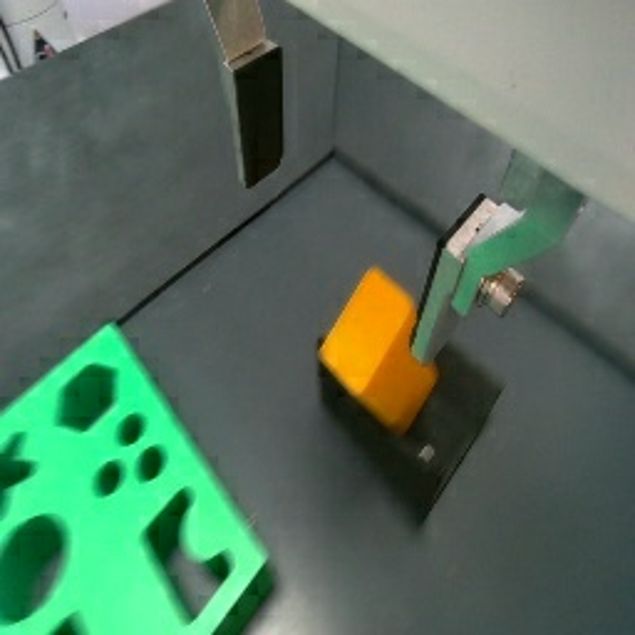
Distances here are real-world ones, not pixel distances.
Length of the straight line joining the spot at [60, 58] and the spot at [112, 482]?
Roughly 13.0 inches

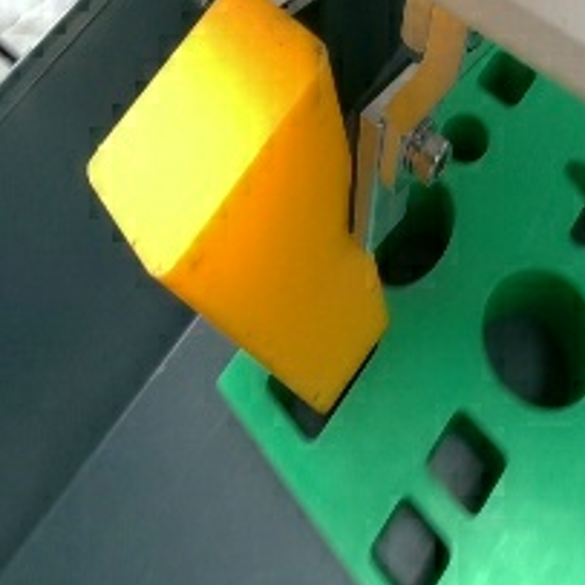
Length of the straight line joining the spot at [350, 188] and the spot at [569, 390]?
Roughly 6.9 inches

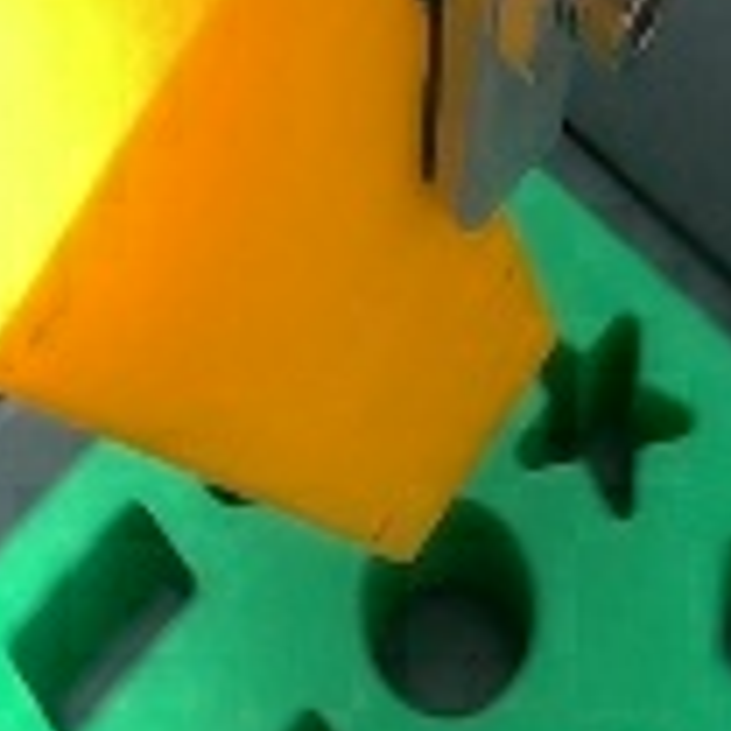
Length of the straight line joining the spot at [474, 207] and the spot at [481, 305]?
Roughly 2.5 inches

